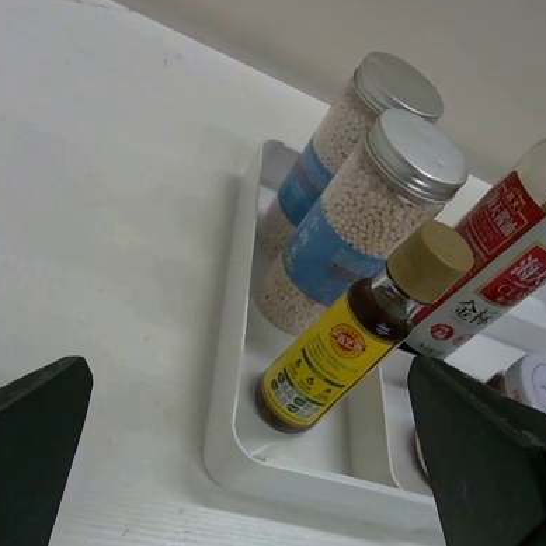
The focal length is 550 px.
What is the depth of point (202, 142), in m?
0.459
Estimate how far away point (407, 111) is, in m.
0.300
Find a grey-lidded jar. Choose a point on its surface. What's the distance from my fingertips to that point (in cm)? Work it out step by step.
Where the fingertips would meet: at (247, 369), depth: about 14.9 cm
Grey-lidded jar: at (407, 170), depth: about 27.0 cm
Ahead = object depth - fingertip depth = 27.0 - 14.9 = 12.1 cm
Right of the fingertips: about 7.5 cm
Down from the fingertips: about -8.5 cm
Total distance = sqrt(ahead^2 + right^2 + down^2) = sqrt(12.1^2 + 7.5^2 + (-8.5)^2) = 16.6 cm
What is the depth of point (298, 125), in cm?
54.7
